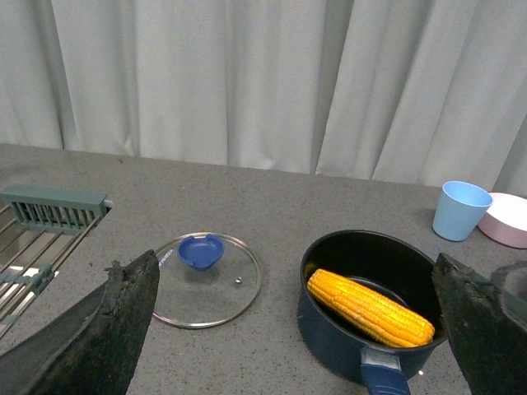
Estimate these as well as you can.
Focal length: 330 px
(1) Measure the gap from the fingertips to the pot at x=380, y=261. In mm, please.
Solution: 374 mm
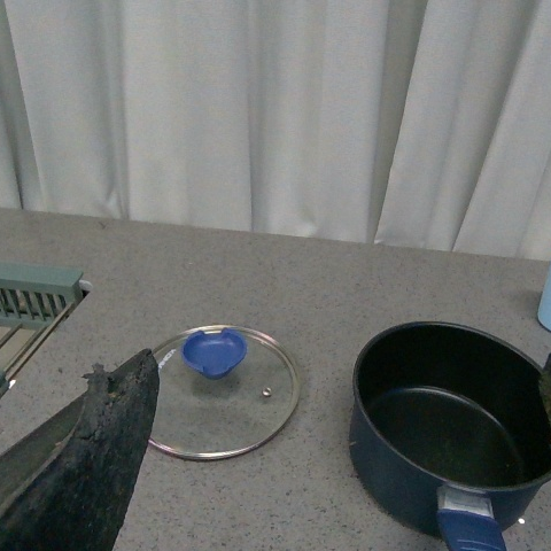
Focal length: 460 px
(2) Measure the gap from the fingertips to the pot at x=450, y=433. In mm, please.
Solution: 365 mm
